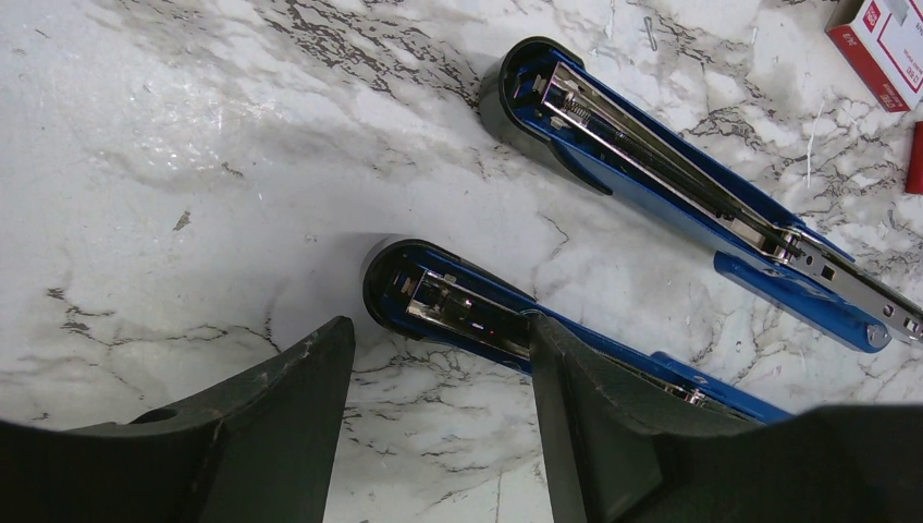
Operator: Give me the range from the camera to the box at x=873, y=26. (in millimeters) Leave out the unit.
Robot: 207
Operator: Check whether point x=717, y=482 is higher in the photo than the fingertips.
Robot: no
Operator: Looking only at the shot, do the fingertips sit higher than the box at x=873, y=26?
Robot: no
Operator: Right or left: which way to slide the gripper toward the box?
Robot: right
